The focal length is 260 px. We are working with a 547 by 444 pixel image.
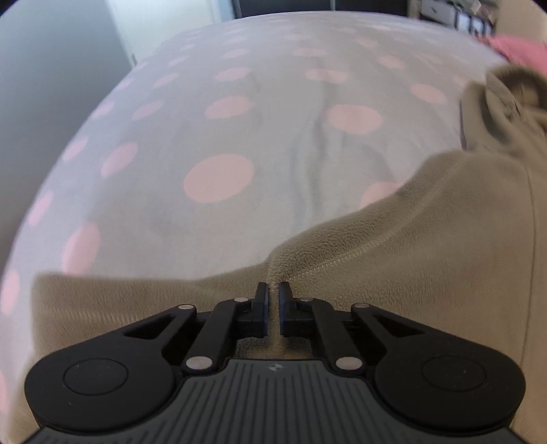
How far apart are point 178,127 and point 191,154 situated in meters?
0.082

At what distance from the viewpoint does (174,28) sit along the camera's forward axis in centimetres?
149.5

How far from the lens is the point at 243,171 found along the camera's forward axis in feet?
0.836

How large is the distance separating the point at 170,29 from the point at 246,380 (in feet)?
7.754

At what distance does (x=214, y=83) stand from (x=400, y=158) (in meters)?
0.346

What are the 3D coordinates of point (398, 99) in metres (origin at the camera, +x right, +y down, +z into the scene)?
(0.188, -0.194, 0.320)

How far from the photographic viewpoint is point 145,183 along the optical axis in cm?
26.5

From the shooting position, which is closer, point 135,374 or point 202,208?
point 135,374

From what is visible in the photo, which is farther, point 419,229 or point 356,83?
point 356,83

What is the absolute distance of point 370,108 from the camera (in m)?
0.305

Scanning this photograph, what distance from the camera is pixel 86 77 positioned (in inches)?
45.33

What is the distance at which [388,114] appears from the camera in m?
0.295

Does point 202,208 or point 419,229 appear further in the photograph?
point 202,208

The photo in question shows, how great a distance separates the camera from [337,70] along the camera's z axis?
1.276 ft

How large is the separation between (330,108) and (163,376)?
0.341 metres

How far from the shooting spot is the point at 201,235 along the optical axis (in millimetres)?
215

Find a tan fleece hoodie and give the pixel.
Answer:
(444,246)

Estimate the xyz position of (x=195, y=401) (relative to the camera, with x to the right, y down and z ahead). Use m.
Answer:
(-0.019, 0.042, 0.049)
